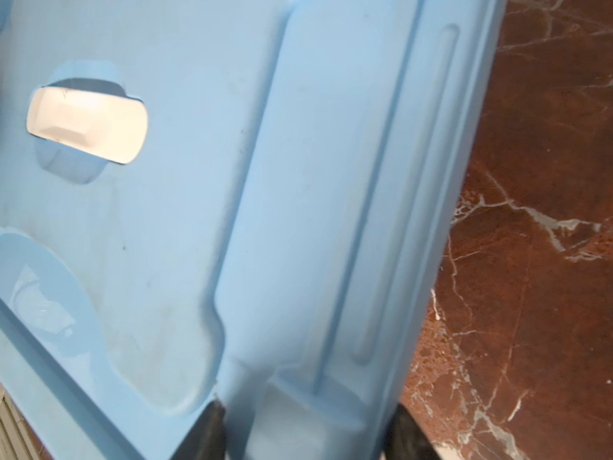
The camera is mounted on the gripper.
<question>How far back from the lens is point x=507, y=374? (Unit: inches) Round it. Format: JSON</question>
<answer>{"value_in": 9}</answer>
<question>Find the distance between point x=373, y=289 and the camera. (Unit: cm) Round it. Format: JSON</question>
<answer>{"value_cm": 8}</answer>
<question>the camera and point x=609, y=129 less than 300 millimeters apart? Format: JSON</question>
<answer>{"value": true}</answer>
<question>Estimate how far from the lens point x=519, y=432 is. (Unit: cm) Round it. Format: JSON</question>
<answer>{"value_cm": 21}</answer>
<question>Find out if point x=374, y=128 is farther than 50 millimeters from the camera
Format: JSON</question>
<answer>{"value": true}</answer>
